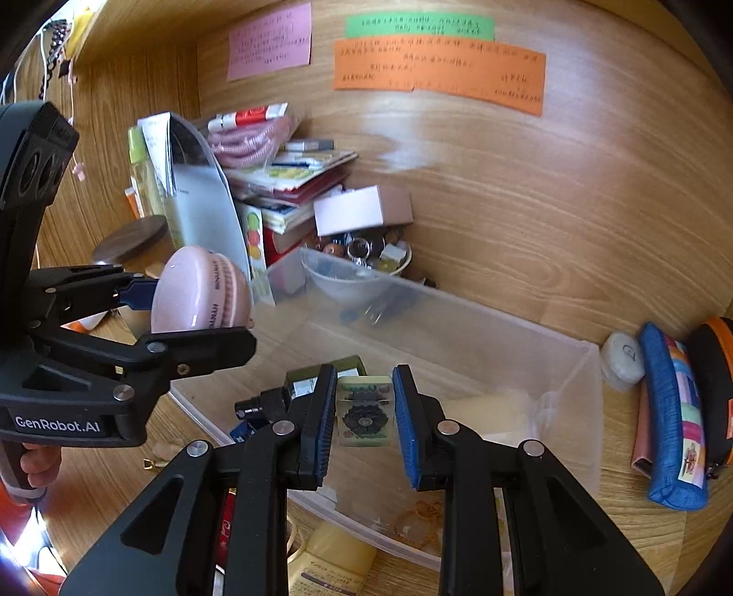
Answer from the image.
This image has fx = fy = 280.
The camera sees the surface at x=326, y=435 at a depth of 0.08 m.
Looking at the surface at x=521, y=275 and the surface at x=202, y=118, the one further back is the surface at x=202, y=118.
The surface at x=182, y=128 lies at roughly 0.16 m from the camera.
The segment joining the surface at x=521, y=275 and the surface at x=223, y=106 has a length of 0.45 m.
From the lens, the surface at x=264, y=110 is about 0.23 m away.
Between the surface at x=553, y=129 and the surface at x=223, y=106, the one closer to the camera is the surface at x=553, y=129.
